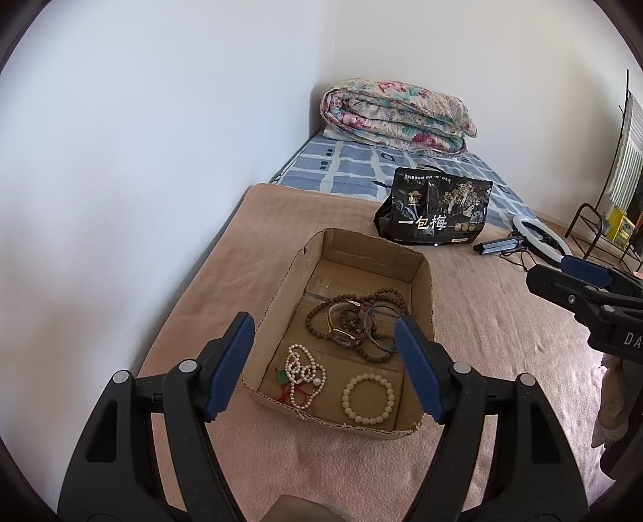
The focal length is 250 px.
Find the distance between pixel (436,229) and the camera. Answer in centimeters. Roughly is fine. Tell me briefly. I'd estimate 45 centimeters.
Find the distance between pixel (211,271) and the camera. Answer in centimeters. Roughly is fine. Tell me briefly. I'd estimate 37 centimeters.
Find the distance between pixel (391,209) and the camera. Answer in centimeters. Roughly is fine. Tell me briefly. I'd estimate 41 centimeters.
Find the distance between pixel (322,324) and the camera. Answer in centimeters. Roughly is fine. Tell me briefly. I'd estimate 31 centimeters.
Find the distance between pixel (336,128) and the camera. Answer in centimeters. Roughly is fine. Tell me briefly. I'd estimate 103 centimeters.
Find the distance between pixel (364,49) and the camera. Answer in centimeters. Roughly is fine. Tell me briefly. I'd estimate 111 centimeters.
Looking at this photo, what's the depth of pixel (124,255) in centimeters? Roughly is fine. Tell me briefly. It's 22 centimeters away.
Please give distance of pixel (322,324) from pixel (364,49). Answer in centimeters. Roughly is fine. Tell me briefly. Somewhere around 157 centimeters.
